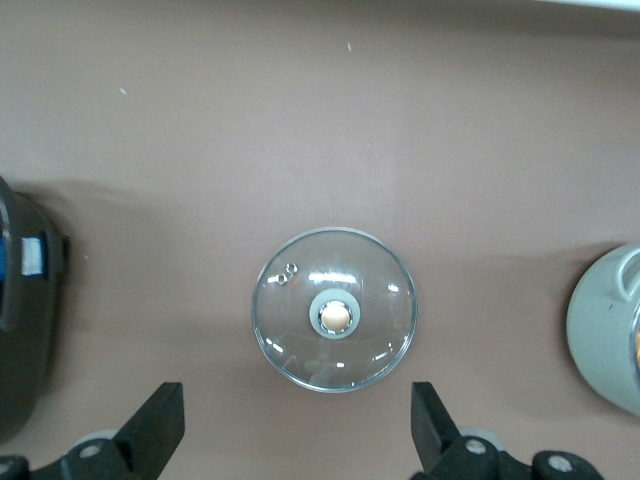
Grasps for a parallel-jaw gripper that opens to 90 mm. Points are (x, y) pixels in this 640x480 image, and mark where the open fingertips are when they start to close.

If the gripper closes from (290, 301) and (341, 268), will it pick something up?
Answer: No

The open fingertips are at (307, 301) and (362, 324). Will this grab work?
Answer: Yes

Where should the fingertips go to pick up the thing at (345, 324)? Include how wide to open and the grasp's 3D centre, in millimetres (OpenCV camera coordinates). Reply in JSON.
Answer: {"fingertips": [[305, 320], [365, 305]], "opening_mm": 90, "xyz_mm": [17, 100, 566]}

